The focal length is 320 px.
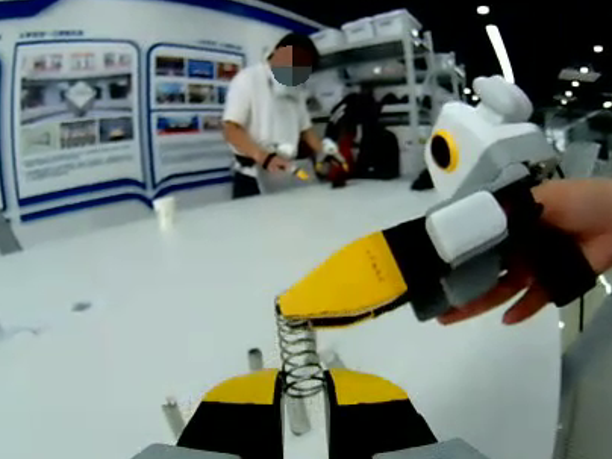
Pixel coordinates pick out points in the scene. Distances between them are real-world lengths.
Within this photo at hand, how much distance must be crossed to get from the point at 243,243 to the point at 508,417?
0.657 meters

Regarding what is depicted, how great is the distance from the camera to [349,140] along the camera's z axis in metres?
2.505

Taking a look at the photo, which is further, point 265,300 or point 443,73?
point 443,73

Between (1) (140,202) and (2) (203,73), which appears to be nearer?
(1) (140,202)

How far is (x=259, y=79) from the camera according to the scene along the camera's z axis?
58.32 inches

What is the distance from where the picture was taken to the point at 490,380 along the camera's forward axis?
9.81 inches

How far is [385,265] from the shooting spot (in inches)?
4.77

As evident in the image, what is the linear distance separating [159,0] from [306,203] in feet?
7.001

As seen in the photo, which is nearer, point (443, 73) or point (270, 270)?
point (270, 270)

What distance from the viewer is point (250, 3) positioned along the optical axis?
8.308 feet

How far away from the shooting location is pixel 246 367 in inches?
12.17

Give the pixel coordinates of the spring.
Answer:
(297, 343)

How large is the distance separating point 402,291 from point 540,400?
23.8cm

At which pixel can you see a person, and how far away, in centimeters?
(268,121), 152.7 centimeters

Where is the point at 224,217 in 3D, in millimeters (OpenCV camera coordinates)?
(-274, -40, 1066)

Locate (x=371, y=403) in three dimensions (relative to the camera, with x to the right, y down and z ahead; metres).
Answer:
(0.019, 0.049, 0.080)

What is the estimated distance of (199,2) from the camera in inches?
83.44

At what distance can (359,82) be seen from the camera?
366.6 centimetres

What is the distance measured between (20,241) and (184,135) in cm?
148.1
